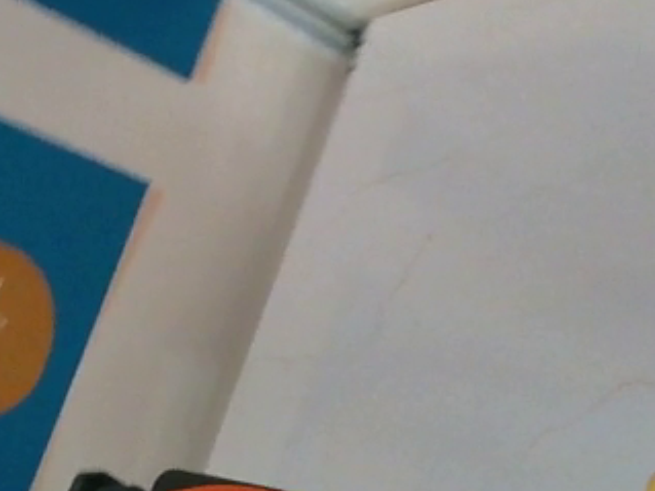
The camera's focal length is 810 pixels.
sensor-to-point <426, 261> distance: 0.61 m
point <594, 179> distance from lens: 0.50 m
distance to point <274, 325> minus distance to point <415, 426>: 0.20 m
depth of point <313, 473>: 0.62 m
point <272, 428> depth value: 0.69 m
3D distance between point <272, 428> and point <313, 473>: 0.08 m
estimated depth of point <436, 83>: 0.68 m
